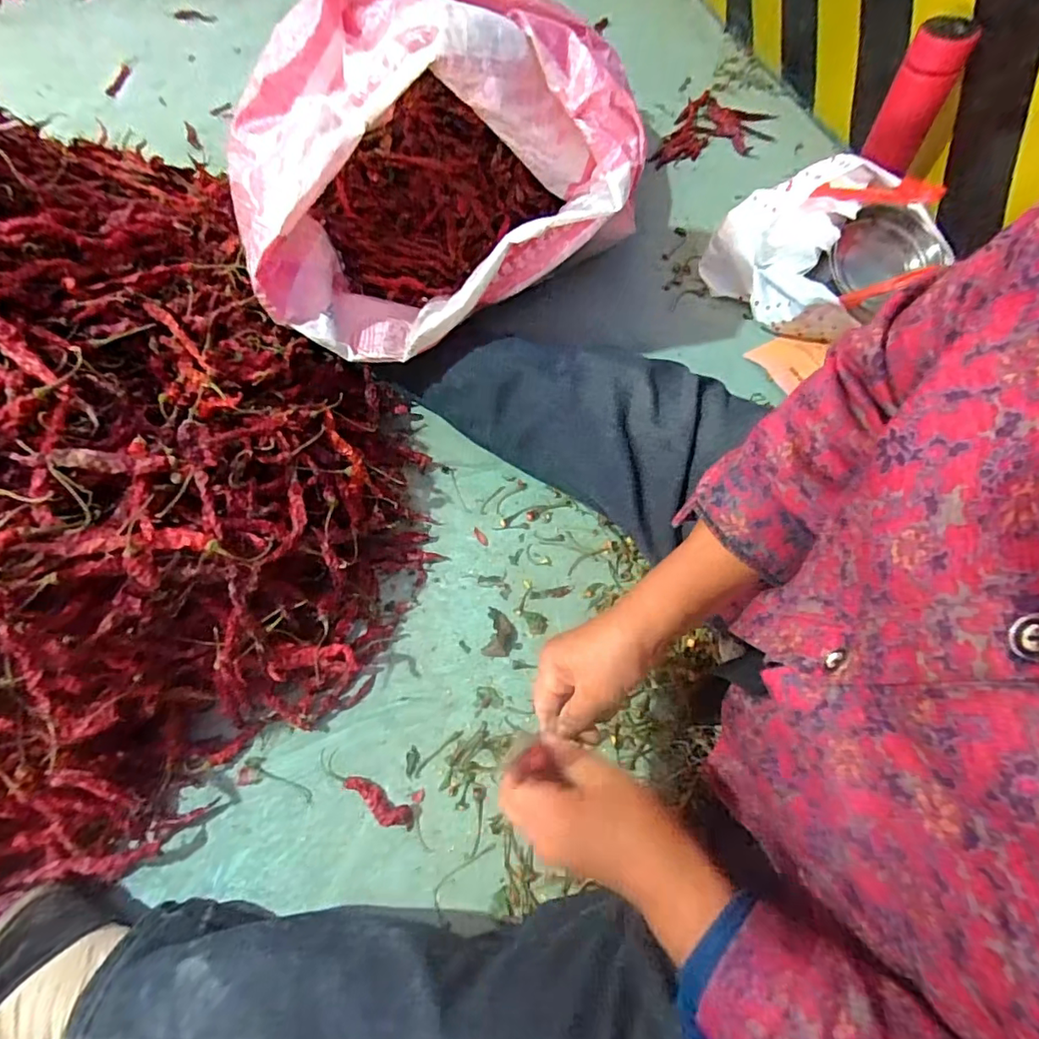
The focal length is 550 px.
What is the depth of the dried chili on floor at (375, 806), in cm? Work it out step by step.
Edge pixels: (342, 781), (413, 825)
Real span: about 7.4 cm
Span in the image = sqrt((413 - 342)^2 + (825 - 781)^2) = 84 px
Depth = focal length * real span / span in the image = 550 * 7.4 / 84 = 48.5 cm
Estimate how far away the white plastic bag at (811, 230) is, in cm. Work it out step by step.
Edge pixels: (734, 300), (925, 181)
Real span: about 27.4 cm
Span in the image = sqrt((925 - 734)^2 + (300 - 181)^2) = 225 px
Depth = focal length * real span / span in the image = 550 * 27.4 / 225 = 67.0 cm
